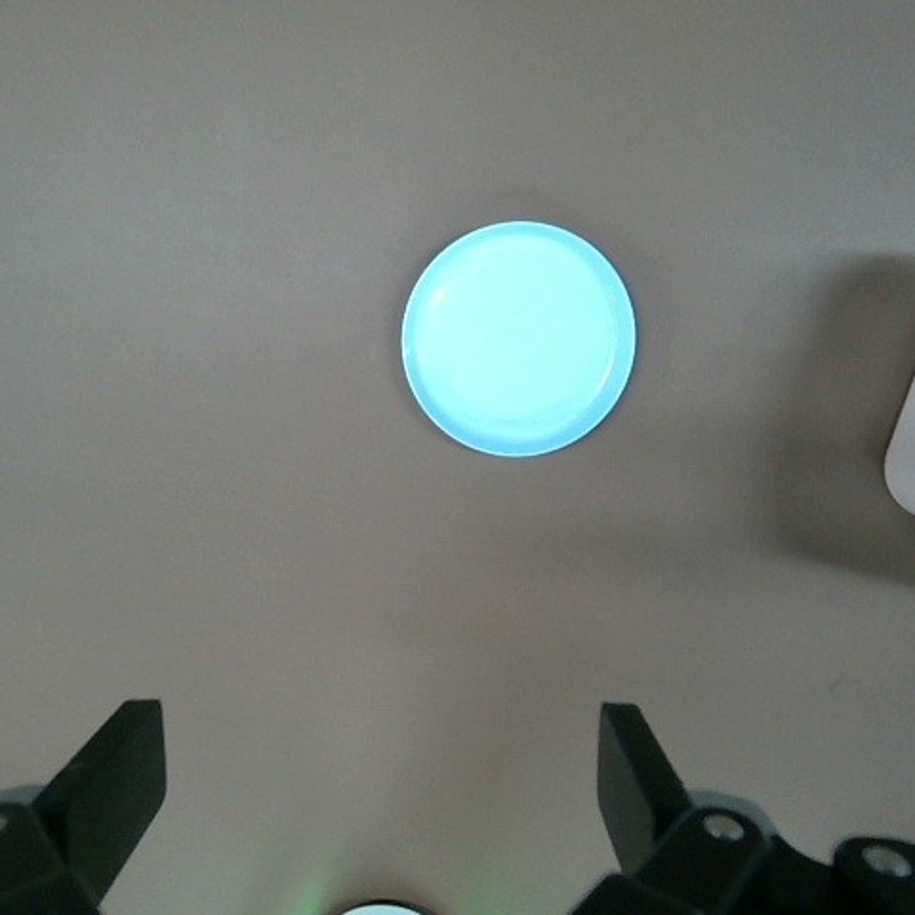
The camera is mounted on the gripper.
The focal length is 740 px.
The light blue plate at [521, 328] is approximately 186 mm in width.
Along the camera's viewing axis, the light blue plate at [521, 328] is 599 mm out.
